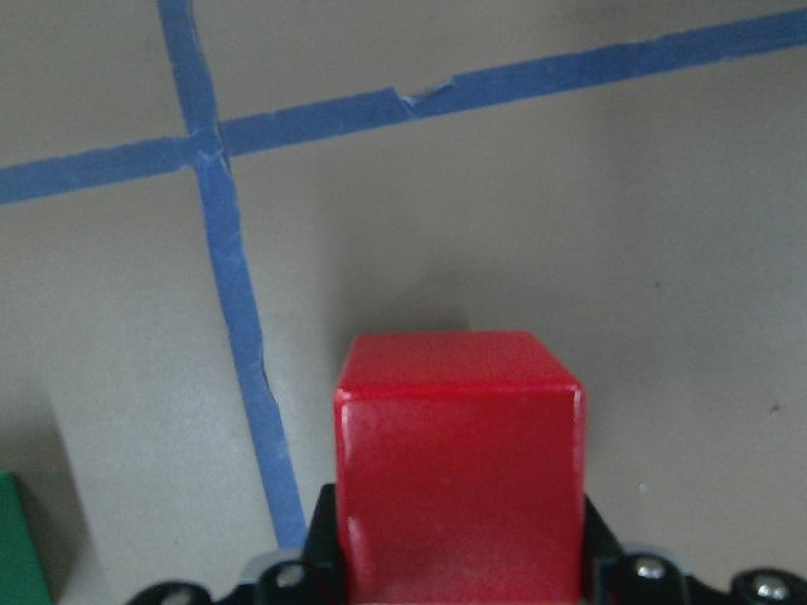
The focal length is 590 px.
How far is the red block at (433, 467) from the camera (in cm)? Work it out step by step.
Real span: about 4.9 cm
Opposite edges: (337, 467), (583, 467)
Span in the image = 583 - 337 = 246 px
Depth = focal length * real span / span in the image = 590 * 4.9 / 246 = 11.8 cm
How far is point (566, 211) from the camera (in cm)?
16.8
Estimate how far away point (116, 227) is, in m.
0.17
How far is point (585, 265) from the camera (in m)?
0.17
